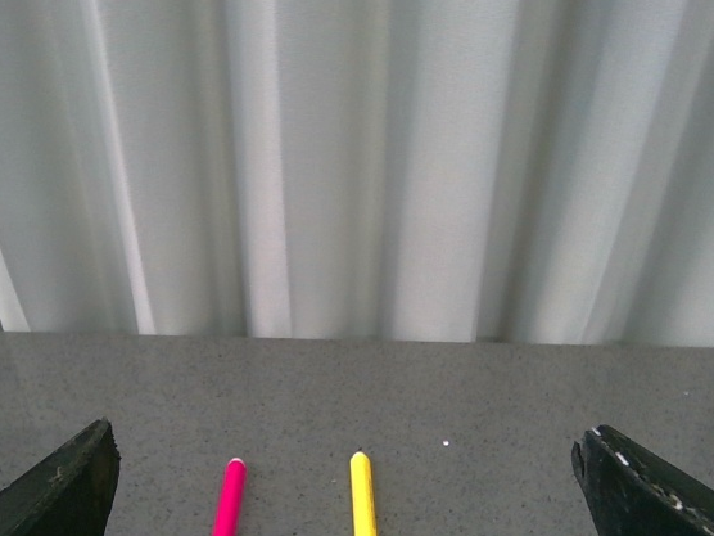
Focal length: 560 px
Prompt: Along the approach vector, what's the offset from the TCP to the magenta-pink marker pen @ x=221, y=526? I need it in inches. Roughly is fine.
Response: 8 in.

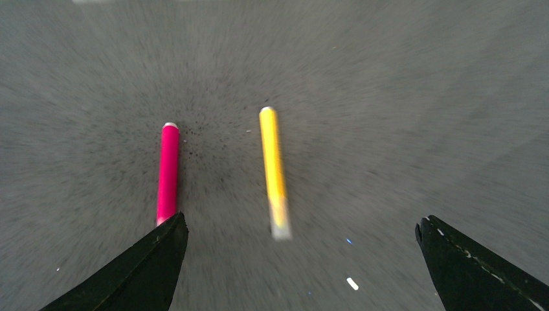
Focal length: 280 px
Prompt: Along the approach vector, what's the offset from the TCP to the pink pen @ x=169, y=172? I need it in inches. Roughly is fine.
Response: 6 in.

